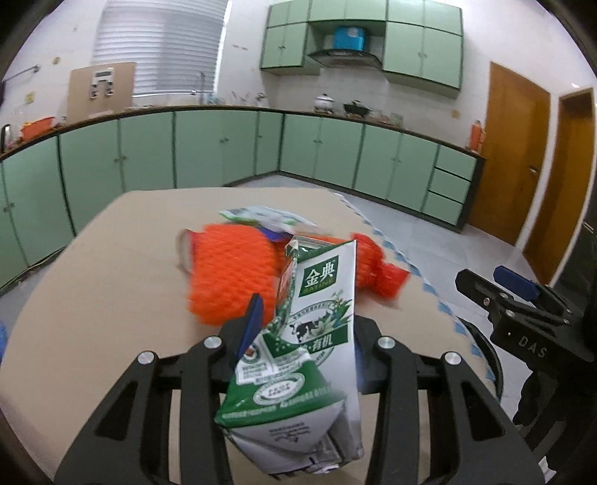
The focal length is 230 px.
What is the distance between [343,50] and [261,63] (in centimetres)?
112.7

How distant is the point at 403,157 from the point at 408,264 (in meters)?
1.94

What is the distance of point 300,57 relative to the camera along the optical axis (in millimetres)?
1985

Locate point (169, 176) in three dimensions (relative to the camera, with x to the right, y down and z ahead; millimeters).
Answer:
(-990, -514, 1469)

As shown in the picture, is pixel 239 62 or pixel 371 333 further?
pixel 239 62

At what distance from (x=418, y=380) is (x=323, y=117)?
8.081ft

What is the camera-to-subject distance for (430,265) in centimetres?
128.9

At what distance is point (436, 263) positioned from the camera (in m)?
1.32

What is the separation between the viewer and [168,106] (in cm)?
121.2

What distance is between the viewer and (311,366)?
66 mm

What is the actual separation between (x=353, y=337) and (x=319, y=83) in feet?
10.40

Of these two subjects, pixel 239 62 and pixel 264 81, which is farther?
pixel 264 81

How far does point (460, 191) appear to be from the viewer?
1686 mm

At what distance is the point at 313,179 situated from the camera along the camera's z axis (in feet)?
8.08

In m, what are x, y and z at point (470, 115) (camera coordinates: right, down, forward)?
(1.865, -1.431, 1.698)

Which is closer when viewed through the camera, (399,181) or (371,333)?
(371,333)

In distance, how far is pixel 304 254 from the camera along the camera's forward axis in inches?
4.82
